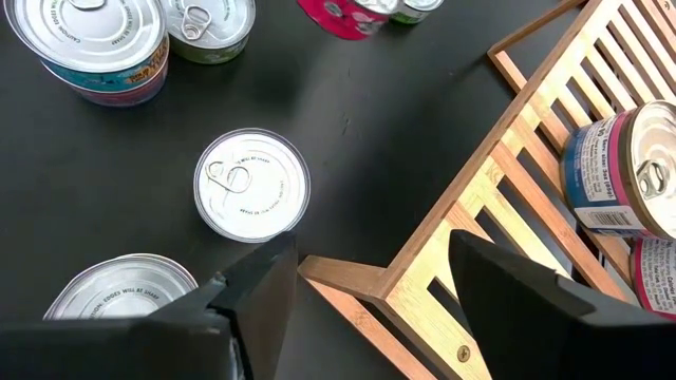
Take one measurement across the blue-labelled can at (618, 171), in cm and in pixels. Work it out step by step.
Real size ≈ 7.5 cm
Endpoints: (618, 114), (618, 234)
Size in pixels = 234 - 114 = 120 px
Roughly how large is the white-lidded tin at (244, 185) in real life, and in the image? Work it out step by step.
Real size ≈ 8.6 cm
Endpoints: (193, 185), (310, 185)
Size in pixels = 310 - 193 = 117 px
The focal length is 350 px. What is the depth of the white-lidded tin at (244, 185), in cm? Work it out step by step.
Distance = focal length × real size / size in pixels = 350 × 8.6 / 117 = 25.7 cm
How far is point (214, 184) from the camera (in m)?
0.249
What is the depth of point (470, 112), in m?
0.435
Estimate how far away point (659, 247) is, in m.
0.233
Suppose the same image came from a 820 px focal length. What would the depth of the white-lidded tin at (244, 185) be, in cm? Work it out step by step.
Distance = focal length × real size / size in pixels = 820 × 8.6 / 117 = 60.3 cm
